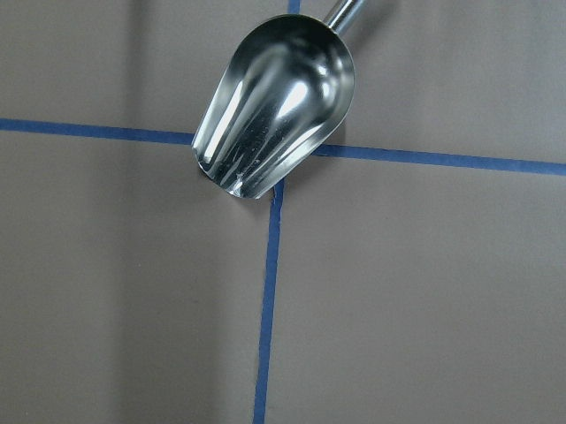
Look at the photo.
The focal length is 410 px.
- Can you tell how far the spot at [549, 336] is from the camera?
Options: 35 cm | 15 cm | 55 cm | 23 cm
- 35 cm
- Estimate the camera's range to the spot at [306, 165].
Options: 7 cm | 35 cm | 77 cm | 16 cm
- 35 cm
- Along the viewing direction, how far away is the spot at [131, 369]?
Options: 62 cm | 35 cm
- 35 cm
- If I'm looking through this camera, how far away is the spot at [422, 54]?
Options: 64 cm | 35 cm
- 35 cm
